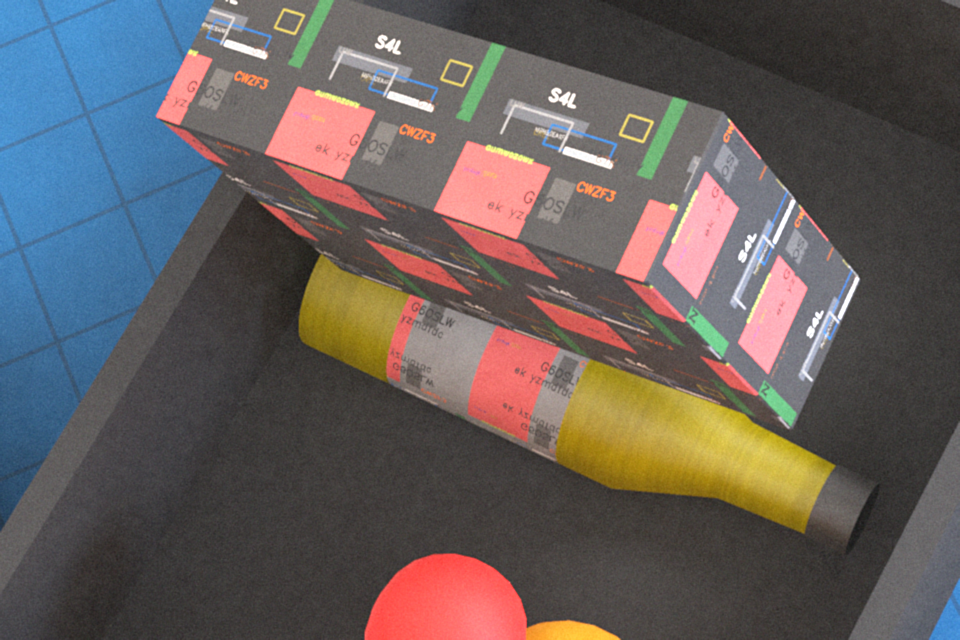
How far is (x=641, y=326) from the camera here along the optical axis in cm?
101.9

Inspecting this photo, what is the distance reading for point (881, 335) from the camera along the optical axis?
1.207m

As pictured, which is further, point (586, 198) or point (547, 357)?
point (547, 357)

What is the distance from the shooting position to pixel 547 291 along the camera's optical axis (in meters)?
1.034

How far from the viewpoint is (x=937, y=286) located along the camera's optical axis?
121.3 centimetres

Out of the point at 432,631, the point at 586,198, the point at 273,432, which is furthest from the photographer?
the point at 273,432

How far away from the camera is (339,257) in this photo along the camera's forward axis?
45.40 inches

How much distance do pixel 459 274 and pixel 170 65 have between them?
26.6 centimetres

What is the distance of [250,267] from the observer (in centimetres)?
116.7

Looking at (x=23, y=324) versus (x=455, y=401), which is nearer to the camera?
(x=455, y=401)

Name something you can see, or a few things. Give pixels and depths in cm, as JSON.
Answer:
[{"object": "box", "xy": [520, 194], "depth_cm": 98.1}]

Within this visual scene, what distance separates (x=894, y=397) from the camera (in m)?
1.196

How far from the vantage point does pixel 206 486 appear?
121.1 cm

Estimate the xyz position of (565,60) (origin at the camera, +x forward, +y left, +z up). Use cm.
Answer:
(127.1, -3.6, 10.9)

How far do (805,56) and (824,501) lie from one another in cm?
19.9

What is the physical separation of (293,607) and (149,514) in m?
0.067

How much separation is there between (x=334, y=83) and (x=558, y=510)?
0.240m

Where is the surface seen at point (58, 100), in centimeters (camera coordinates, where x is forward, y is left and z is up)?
(129.1, 18.0, 9.4)
